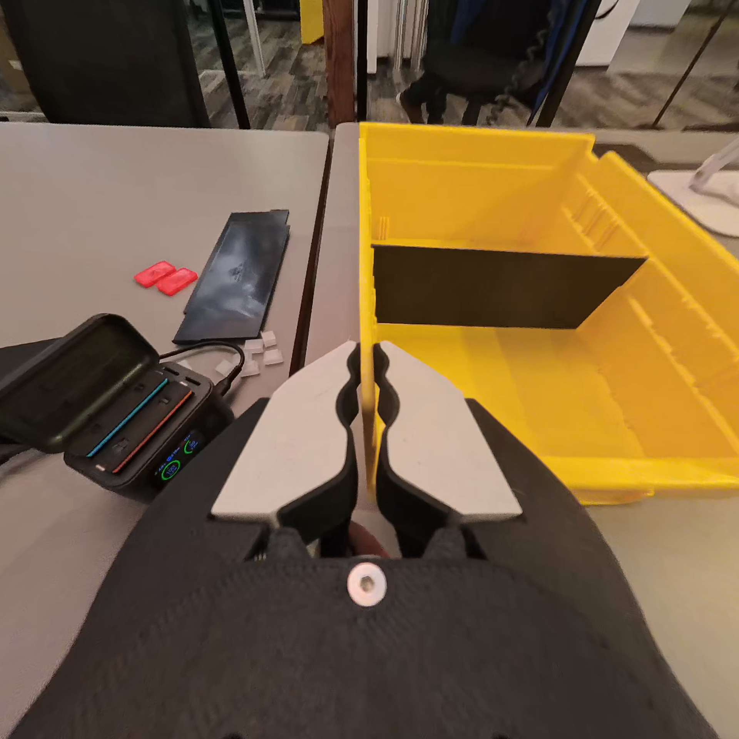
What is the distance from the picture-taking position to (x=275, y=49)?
373.3 centimetres

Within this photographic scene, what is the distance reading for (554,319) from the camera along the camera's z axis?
0.255 m

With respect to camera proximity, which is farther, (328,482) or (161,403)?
(161,403)

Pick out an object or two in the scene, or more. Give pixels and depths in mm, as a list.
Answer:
- yellow bin [520,200]: 304 mm
- black divider [492,288]: 227 mm
- grey table [120,180]: 438 mm
- flat black panel [239,276]: 326 mm
- open black charging case [120,408]: 178 mm

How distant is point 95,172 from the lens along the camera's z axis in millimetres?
448

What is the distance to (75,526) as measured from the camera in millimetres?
191

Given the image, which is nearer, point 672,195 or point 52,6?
point 672,195

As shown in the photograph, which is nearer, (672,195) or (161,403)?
(161,403)

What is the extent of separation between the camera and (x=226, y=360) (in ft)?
0.876

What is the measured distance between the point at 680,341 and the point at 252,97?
3697 mm

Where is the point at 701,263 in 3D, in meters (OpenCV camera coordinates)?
(0.192, -0.061, 0.180)

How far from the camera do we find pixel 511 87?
1.314 meters

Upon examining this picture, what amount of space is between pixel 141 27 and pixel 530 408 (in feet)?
3.259

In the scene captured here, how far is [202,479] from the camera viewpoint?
70mm

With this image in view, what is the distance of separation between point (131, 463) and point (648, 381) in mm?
316

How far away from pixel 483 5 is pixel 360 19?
2.095 ft

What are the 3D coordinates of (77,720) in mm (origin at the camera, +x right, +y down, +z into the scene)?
(-35, 42, 37)

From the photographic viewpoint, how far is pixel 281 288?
322 millimetres
